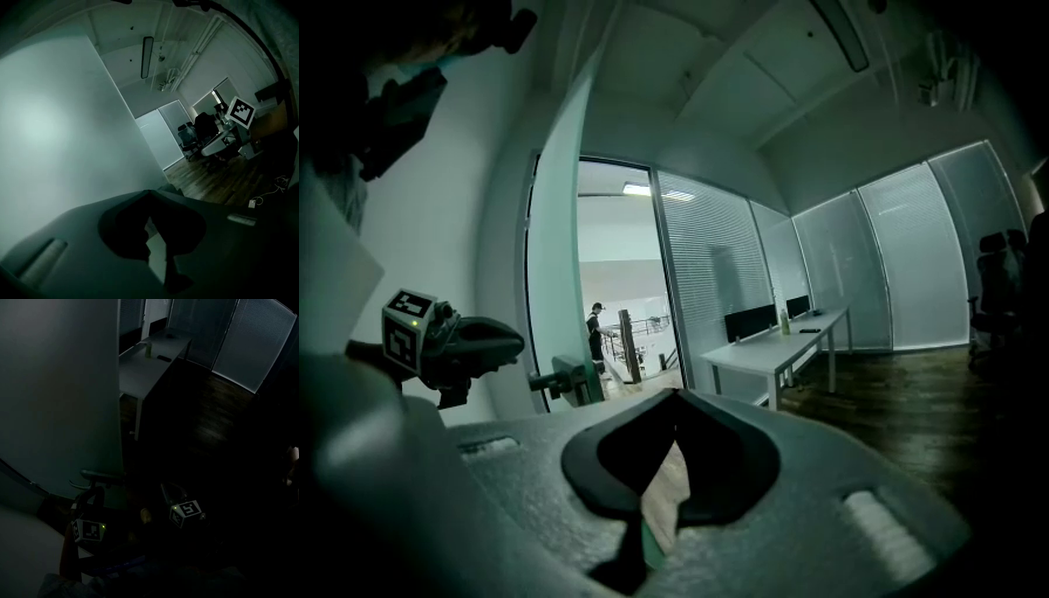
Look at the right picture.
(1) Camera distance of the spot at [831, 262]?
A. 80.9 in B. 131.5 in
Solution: A.
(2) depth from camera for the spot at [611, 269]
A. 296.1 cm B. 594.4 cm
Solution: A.
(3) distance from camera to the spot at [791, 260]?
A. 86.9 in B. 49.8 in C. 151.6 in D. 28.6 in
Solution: A.
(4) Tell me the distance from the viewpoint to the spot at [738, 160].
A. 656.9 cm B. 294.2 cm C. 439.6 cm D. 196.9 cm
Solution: D.
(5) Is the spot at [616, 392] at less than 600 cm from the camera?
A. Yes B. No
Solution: A.
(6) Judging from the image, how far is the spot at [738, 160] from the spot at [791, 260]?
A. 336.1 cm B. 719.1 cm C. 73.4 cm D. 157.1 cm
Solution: D.
